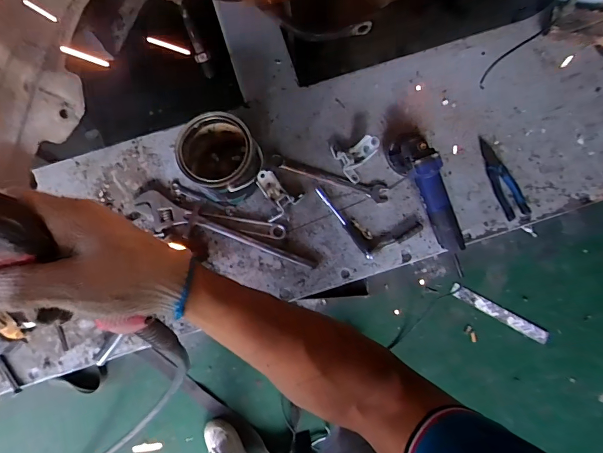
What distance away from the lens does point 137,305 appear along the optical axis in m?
0.269

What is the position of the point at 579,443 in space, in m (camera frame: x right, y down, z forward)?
(0.967, 0.756, 1.311)

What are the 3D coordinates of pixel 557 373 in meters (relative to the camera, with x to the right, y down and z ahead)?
(0.898, 0.516, 1.321)

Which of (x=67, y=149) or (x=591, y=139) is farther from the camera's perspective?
(x=67, y=149)

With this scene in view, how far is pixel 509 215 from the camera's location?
2.867ft

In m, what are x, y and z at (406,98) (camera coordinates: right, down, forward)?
(0.263, -0.322, 0.947)

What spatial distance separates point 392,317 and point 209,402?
0.707 meters

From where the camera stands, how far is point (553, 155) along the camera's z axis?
0.938m

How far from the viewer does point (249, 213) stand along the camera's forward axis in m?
0.902

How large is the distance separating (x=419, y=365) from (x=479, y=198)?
73.3 centimetres

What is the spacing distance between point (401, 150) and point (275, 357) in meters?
0.656

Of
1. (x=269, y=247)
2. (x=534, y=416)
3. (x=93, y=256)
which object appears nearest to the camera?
(x=93, y=256)

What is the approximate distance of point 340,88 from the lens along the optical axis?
96.4cm

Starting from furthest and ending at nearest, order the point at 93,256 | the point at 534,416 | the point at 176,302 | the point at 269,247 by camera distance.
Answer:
the point at 534,416, the point at 269,247, the point at 176,302, the point at 93,256

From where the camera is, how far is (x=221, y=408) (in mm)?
1304

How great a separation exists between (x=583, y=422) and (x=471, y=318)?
20.11 inches

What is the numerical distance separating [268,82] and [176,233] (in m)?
0.447

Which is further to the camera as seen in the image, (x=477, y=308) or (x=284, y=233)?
(x=477, y=308)

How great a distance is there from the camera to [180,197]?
2.977 ft

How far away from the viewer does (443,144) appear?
922 millimetres

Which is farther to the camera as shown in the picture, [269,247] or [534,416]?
[534,416]

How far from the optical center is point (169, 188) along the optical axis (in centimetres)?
91.8

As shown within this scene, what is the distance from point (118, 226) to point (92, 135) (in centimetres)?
143.7
